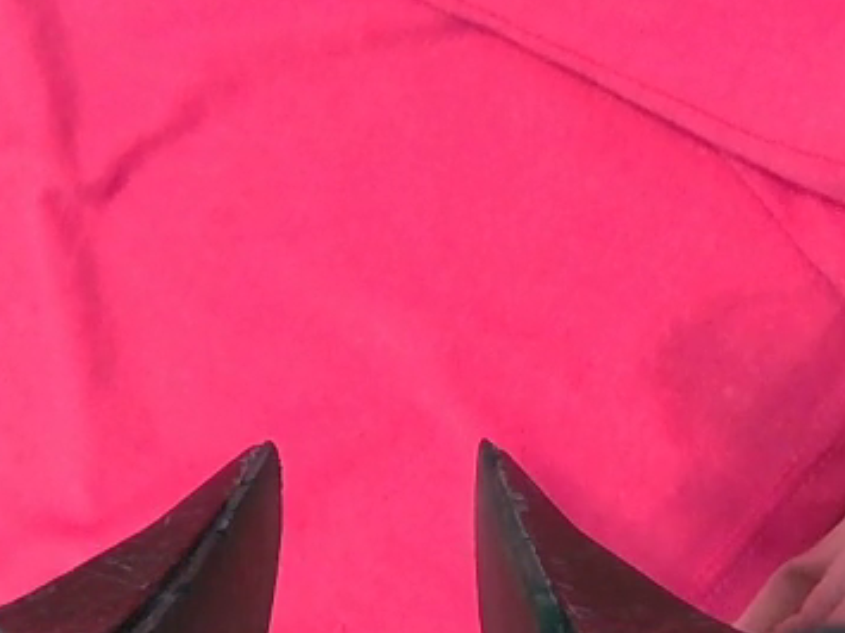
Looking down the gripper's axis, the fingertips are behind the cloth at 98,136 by 0.136 m.
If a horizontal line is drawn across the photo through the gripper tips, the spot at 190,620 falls below it.
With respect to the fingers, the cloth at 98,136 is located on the left.
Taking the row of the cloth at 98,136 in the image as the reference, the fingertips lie below it.
